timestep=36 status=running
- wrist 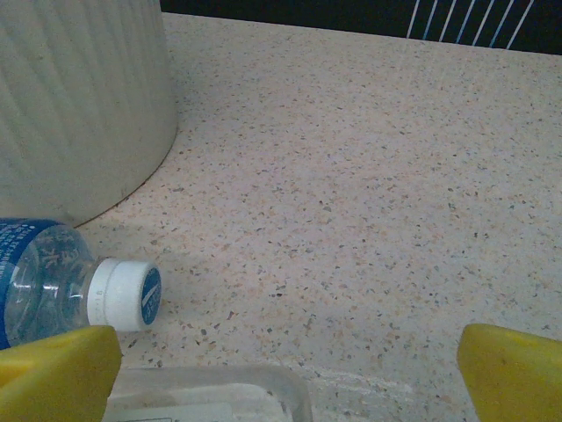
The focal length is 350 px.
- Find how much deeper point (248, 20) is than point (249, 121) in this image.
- I'd say 135 millimeters.
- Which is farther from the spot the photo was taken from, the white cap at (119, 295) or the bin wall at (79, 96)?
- The bin wall.
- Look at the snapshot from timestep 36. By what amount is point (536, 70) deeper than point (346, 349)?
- Looks like 184 millimeters.
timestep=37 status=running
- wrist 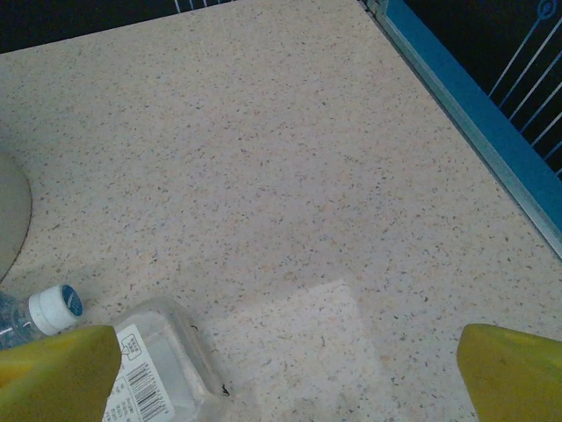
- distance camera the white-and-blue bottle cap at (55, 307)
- It's 228 millimeters away.
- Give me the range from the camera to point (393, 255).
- Approximately 283 millimeters.
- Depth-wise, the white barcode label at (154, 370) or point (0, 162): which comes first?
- That would be the white barcode label at (154, 370).
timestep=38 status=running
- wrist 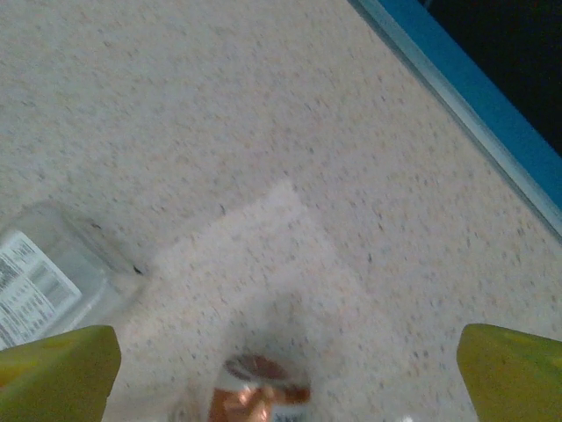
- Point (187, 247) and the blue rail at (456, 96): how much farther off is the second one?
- Roughly 41 millimeters farther from the camera.
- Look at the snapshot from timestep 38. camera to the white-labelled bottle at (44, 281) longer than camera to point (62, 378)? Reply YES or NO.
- YES
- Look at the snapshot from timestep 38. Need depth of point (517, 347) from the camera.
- It's 74 millimeters away.
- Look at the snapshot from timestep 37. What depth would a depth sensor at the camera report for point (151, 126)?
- The depth is 361 millimeters.
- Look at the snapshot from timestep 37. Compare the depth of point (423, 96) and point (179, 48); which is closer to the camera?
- Point (423, 96), it seems.
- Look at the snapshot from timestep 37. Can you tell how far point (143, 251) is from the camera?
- Depth: 293 millimeters.
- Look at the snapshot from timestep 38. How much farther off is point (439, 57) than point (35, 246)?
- Point (439, 57) sits 105 millimeters further back.
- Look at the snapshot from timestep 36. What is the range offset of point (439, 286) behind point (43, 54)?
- 46 millimeters behind.
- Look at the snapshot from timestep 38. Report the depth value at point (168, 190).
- Roughly 275 millimeters from the viewpoint.
